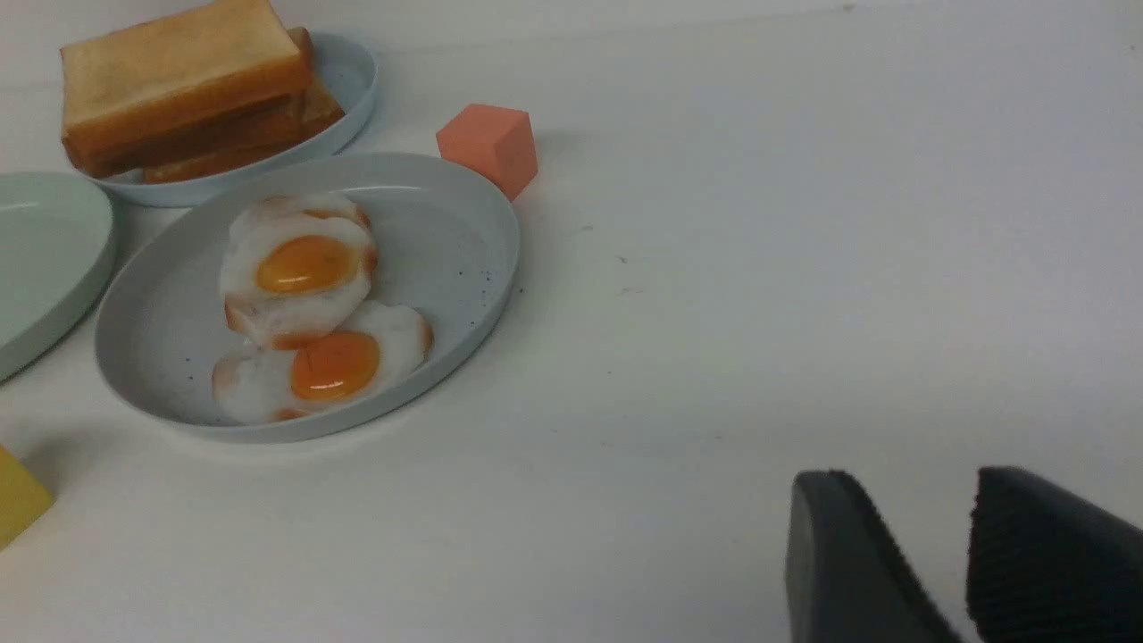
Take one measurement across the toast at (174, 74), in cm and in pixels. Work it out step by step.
True size ≈ 12.4 cm
Edge pixels: (63, 108), (291, 39)
Apparent size = √((291 − 63)² + (108 − 39)²) = 238 px
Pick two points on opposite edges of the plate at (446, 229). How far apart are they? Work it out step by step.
True size ≈ 18.6 cm
Edge pixels: (100, 369), (519, 230)
Apparent size = √((519 − 100)² + (369 − 230)²) = 441 px
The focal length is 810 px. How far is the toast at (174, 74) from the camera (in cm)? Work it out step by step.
Depth = focal length × true size / apparent size = 810 × 12.4 / 238 = 42.2 cm
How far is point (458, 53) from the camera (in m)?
0.55
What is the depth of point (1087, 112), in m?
0.41
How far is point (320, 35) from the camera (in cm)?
55.3
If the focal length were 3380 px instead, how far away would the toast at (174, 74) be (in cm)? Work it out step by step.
Depth = focal length × true size / apparent size = 3380 × 12.4 / 238 = 176.1 cm
